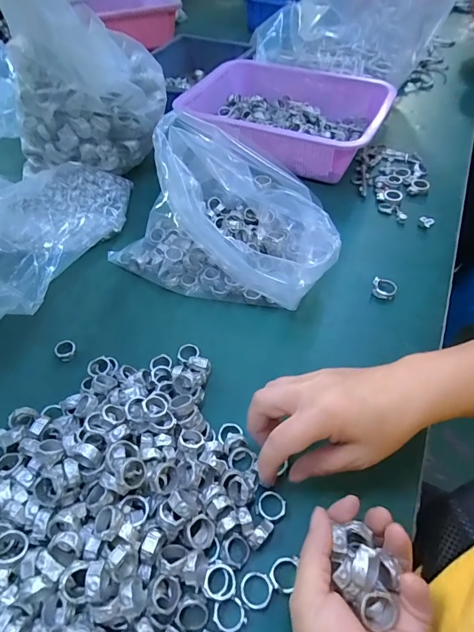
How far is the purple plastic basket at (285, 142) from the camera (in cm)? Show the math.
Edges: (220, 65), (367, 144)
Physical size ≈ 26.9 cm
Size in the image = sqrt((367 - 220)^2 + (144 - 65)^2) = 167 px
Focal length ≈ 390 px
Distance from the camera = focal length * physical size / size in the image = 390 * 26.9 / 167 = 62.8 cm
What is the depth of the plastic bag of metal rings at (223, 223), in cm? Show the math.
Edges: (157, 174), (341, 248)
Physical size ≈ 22.1 cm
Size in the image = sqrt((341 - 157)^2 + (248 - 174)^2) = 198 px
Distance from the camera = focal length * physical size / size in the image = 390 * 22.1 / 198 = 43.5 cm
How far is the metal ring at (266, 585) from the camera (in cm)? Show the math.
Edges: (256, 571), (256, 610)
Physical size ≈ 2.7 cm
Size in the image = 610 - 571 = 39 px
Distance from the camera = focal length * physical size / size in the image = 390 * 2.7 / 39 = 27.0 cm
